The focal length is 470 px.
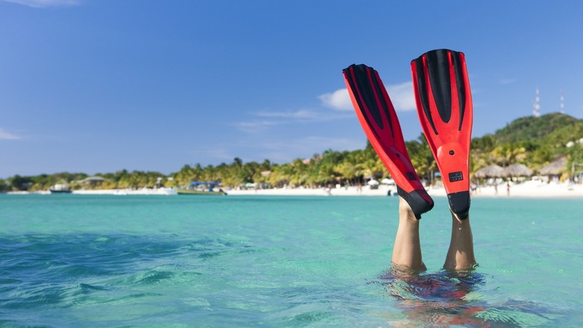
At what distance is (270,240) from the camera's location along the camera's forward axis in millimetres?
10258

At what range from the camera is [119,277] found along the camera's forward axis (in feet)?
18.6

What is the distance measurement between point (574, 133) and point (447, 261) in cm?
7537

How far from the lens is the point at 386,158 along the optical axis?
185 inches

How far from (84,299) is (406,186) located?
127 inches

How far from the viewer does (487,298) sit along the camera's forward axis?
4.25 m

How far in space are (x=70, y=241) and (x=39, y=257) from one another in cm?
291

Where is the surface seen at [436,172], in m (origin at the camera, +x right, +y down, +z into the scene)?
(21.85, 1.30, 70.88)

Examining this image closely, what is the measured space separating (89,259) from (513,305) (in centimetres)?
600

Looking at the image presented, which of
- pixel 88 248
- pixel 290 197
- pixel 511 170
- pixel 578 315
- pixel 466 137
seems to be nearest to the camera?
pixel 578 315

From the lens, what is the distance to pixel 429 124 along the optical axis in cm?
486

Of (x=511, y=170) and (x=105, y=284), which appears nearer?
(x=105, y=284)

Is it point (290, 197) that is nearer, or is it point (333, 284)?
point (333, 284)

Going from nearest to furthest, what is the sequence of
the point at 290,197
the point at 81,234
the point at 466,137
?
the point at 466,137 < the point at 81,234 < the point at 290,197

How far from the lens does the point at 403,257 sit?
4660 millimetres

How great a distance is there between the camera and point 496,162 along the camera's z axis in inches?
2488

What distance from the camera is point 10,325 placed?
11.6 ft

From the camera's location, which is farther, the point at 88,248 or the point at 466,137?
the point at 88,248

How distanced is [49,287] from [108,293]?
2.52 ft

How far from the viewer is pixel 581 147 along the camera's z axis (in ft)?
170

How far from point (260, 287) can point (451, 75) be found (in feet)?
9.90

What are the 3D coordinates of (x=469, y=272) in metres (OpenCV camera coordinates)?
(1.86, 1.13, 4.92)

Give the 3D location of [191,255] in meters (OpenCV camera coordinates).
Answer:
(-1.65, 1.51, 7.75)
